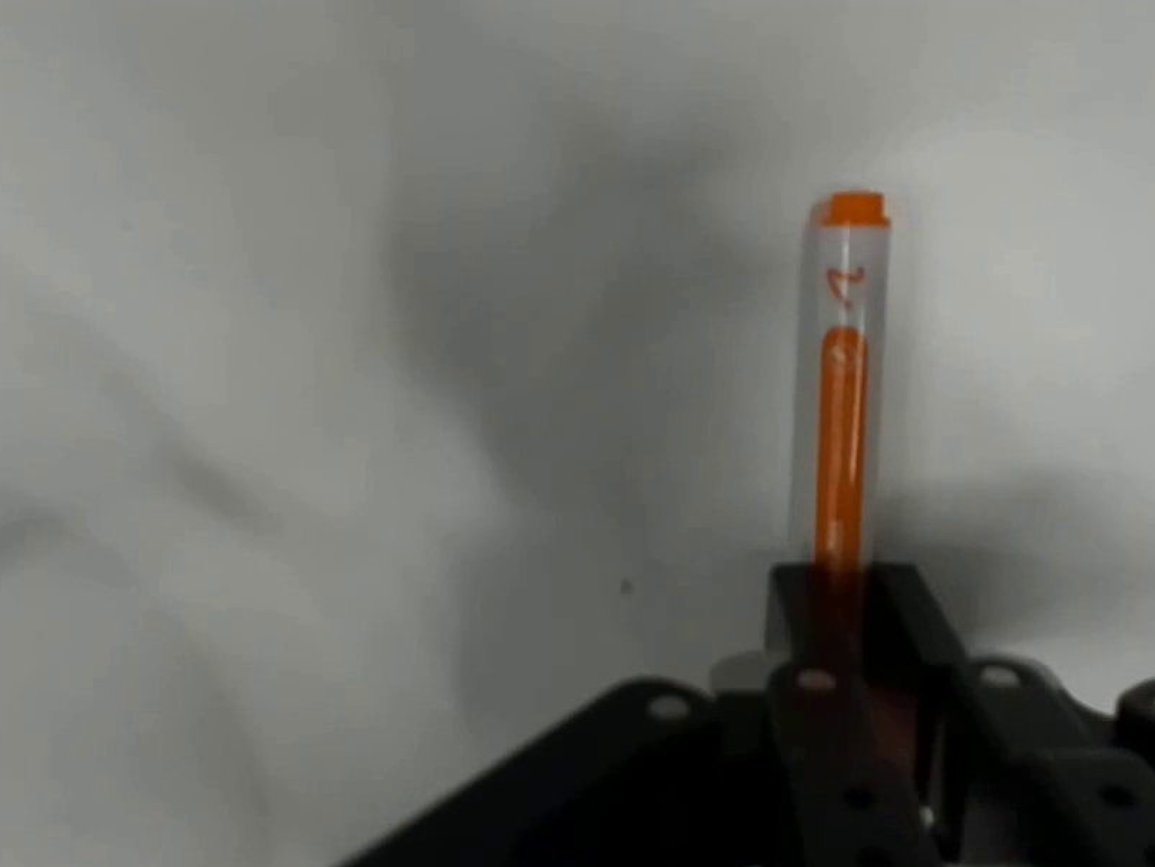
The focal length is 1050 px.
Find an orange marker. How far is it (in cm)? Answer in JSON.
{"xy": [844, 270], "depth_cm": 15.9}
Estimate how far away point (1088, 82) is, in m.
0.164
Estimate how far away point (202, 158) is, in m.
0.158
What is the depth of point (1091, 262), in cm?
17.0
